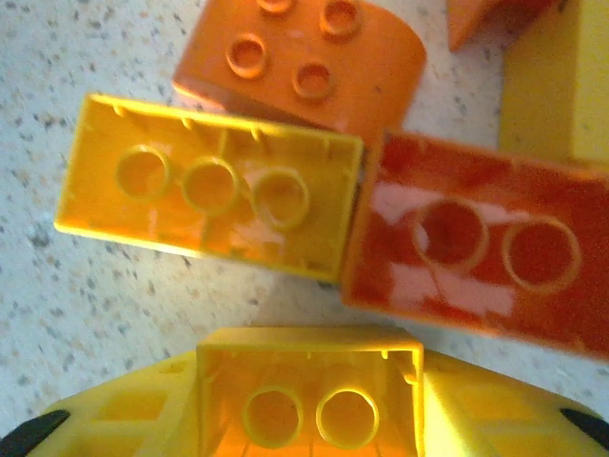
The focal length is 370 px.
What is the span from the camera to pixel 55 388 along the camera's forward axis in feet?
0.33

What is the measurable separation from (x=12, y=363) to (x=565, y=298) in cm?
13.5

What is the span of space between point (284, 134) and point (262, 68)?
0.65 inches

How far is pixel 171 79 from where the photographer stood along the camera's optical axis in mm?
107

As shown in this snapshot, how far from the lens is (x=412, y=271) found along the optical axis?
6.5cm

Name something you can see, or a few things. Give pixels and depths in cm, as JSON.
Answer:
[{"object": "long yellow brick", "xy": [209, 186], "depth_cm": 8.3}, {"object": "upturned yellow lego", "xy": [309, 390], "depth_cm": 8.2}]

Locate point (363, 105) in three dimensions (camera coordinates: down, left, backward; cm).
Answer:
(-2.9, -1.3, -8.6)

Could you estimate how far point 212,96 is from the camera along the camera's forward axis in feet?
0.31

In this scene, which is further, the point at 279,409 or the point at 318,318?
the point at 318,318

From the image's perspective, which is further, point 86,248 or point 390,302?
point 86,248

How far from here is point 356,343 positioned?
0.08 metres

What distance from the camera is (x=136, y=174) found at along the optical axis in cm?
8.4

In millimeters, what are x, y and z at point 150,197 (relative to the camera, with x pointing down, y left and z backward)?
(-8, 34, -82)

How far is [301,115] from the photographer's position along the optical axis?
8.4 centimetres

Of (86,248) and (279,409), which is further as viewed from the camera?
(86,248)

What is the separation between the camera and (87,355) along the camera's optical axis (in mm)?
102

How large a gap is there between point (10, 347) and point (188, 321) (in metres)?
0.05

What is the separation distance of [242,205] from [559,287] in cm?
6.2
